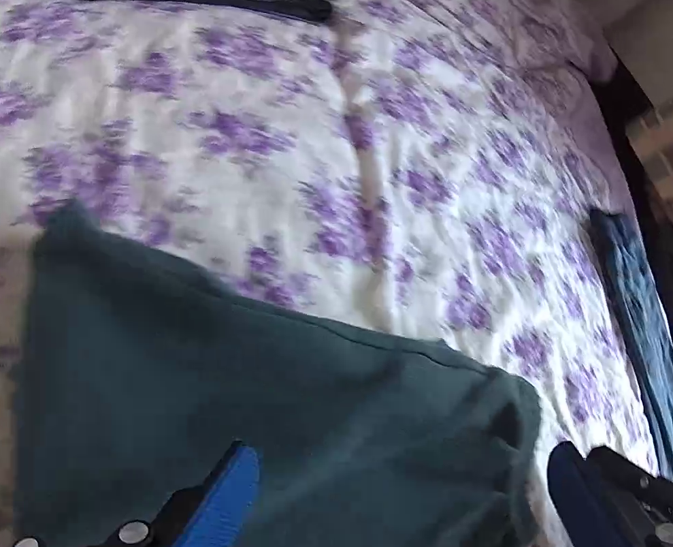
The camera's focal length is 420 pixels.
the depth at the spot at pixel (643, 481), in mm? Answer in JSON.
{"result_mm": 161}
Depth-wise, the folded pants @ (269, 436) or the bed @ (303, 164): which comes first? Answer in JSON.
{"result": "folded pants"}
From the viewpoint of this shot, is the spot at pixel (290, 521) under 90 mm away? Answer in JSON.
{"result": false}
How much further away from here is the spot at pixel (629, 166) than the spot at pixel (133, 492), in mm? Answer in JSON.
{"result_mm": 492}
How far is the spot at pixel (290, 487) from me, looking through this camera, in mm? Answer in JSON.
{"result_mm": 168}
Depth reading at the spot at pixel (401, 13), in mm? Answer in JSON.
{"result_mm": 453}
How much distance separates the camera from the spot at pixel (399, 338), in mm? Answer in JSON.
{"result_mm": 223}
